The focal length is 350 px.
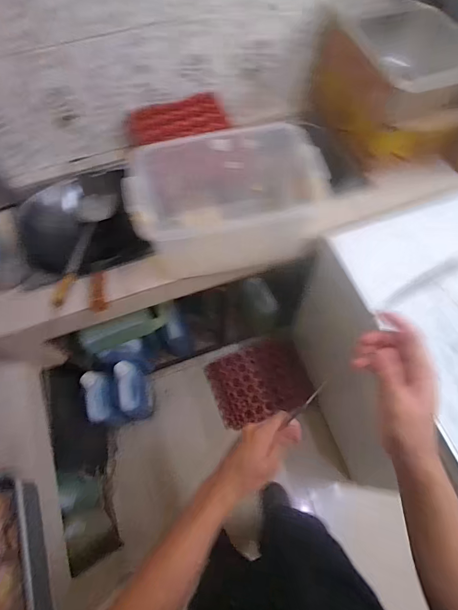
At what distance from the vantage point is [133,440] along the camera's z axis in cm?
155.1

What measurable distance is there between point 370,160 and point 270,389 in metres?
0.965

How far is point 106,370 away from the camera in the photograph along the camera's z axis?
1.397 m

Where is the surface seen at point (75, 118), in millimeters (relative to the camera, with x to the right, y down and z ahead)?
(-465, -566, 1053)

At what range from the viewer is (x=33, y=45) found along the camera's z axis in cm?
87.4

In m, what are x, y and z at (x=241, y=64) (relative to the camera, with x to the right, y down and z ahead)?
(0.038, -0.737, 1.063)

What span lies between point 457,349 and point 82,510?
4.558ft

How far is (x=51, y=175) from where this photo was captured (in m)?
1.107

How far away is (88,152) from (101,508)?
4.413ft

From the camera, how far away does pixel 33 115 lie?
978 mm

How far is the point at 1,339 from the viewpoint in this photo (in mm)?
1012

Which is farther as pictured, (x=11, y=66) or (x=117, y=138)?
(x=117, y=138)

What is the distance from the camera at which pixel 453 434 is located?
75.3 cm

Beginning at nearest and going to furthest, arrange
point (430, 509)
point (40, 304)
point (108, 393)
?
point (430, 509) → point (40, 304) → point (108, 393)

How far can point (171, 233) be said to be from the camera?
91.2cm

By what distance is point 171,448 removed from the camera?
1644 millimetres

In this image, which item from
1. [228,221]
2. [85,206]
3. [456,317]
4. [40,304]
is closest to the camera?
[456,317]

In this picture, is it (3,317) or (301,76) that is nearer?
(3,317)

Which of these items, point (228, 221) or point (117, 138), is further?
point (117, 138)

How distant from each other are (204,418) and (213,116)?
132.6cm

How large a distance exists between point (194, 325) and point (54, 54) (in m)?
1.106

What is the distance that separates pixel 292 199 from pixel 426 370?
0.668m

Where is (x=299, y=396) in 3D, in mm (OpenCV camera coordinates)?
(304, 394, 1502)
